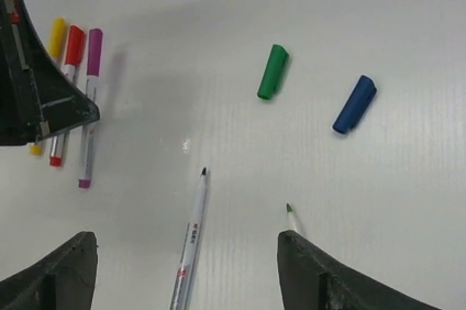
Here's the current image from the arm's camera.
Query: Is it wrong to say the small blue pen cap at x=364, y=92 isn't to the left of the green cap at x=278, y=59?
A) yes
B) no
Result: B
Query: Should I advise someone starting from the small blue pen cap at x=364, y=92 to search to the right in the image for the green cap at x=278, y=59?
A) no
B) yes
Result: A
